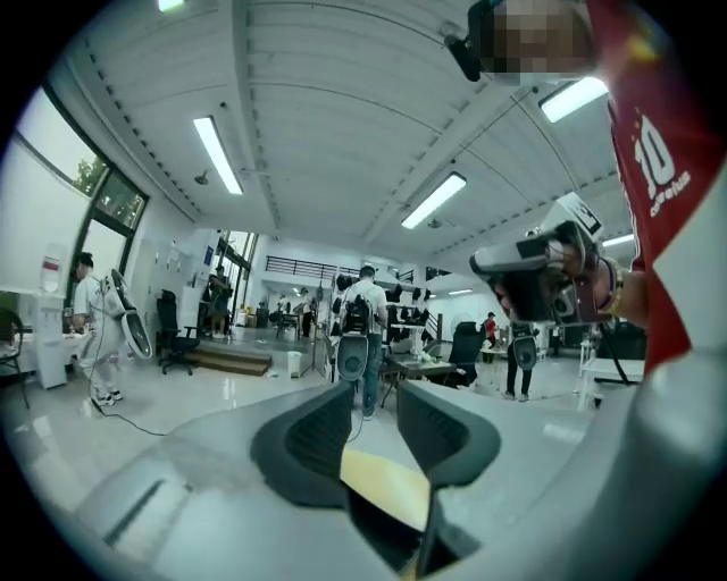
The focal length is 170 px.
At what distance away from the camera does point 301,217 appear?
290.5 cm

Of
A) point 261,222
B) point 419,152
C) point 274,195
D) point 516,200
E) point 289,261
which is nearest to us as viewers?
point 419,152

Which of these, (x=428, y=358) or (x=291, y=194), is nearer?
(x=428, y=358)

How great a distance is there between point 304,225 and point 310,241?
1.130ft

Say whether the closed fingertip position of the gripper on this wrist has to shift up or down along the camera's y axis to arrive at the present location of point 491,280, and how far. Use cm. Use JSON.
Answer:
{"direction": "up", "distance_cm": 6.8}

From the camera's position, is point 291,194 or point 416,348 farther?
point 416,348

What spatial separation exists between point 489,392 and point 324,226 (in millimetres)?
4213

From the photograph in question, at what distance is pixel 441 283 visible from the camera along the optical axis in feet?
15.06

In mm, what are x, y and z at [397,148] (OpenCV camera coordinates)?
(304, -1520, 1447)

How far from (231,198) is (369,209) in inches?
92.91

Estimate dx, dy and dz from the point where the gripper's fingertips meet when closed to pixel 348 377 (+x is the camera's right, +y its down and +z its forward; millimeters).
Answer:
(-196, 755, 1446)

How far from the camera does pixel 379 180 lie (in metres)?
1.96

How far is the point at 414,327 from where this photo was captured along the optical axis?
3214 millimetres

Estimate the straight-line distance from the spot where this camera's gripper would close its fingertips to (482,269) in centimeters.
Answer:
14.4

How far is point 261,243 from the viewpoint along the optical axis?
4384 millimetres

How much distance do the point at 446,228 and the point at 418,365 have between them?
8.001ft

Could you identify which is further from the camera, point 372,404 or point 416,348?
point 416,348

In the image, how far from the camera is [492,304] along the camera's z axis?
4.15 metres

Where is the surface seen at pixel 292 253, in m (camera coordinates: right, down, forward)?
(-2.036, -1.100, 4.357)

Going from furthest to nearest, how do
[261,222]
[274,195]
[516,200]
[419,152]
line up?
[261,222] > [274,195] > [516,200] > [419,152]

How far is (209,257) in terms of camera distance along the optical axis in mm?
3158

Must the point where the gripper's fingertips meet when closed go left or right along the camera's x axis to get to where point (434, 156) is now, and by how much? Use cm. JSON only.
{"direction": "right", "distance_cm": 66.5}

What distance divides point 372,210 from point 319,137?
1397mm

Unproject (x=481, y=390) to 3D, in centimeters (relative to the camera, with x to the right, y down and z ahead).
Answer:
(186.3, 159.8, 229.3)

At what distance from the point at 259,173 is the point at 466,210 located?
2889 millimetres

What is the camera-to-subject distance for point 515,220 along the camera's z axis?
6.900ft

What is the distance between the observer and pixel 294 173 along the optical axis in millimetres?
1846
